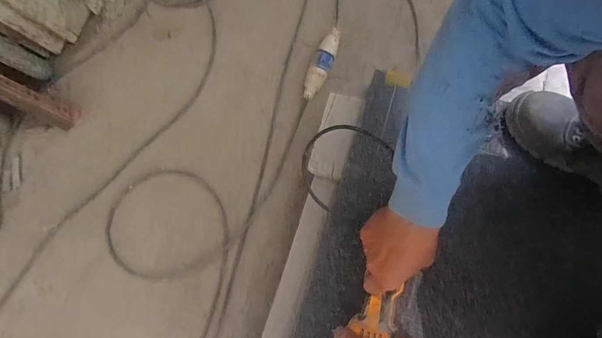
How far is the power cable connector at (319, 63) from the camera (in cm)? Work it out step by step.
Endpoints: (337, 29), (305, 99)
Physical size ≈ 19.6 cm
Size in pixels = √((337 - 305)² + (99 - 29)²) = 77 px
Focal length ≈ 320 px
Distance from the camera = focal length × physical size / size in pixels = 320 × 19.6 / 77 = 81.5 cm
